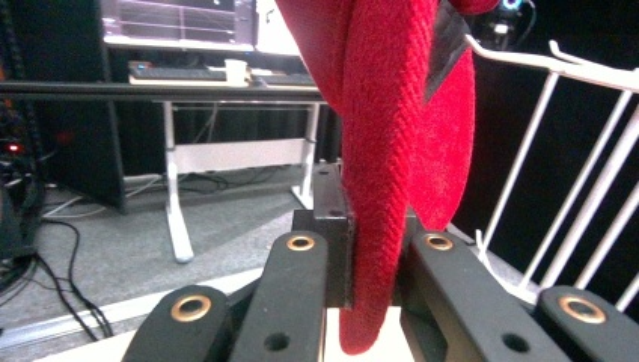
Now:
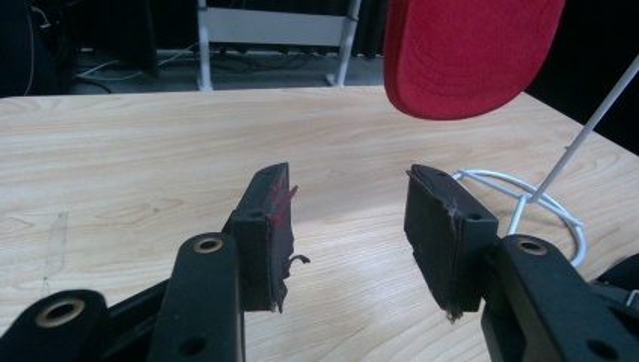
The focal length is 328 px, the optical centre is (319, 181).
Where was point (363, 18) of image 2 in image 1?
[322, 129]
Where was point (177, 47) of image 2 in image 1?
[146, 173]
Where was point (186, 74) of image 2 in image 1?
[155, 201]
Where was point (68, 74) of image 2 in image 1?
[35, 217]
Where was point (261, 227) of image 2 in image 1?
on the gripper
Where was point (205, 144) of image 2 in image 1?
out of view
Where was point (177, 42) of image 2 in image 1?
[146, 169]
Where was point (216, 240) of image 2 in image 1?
on the gripper
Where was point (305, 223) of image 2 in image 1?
out of view
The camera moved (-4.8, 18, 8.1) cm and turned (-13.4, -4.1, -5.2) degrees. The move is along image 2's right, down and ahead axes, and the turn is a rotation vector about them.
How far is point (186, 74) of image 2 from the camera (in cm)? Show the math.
Same point in image 1: (155, 201)
Lens distortion: small
Without the rotation = (155, 201) rotated by (13.4, 4.1, 5.2) degrees = (183, 111)
Parallax in y = 111 - 74 = 37 px
Pixels from centre = 111 - 181 = -70 px
Depth = (focal length × move down - pixels from centre × move ahead) / parallax = (328 × 18 - (-70) × 8.1) / 37 = (5904 - (-567)) / 37 = 6471 / 37 = 174.9 cm
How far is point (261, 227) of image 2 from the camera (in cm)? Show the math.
Same point in image 1: it moves with the camera, so can't triangulate
Estimated depth ≈ 7.4 cm
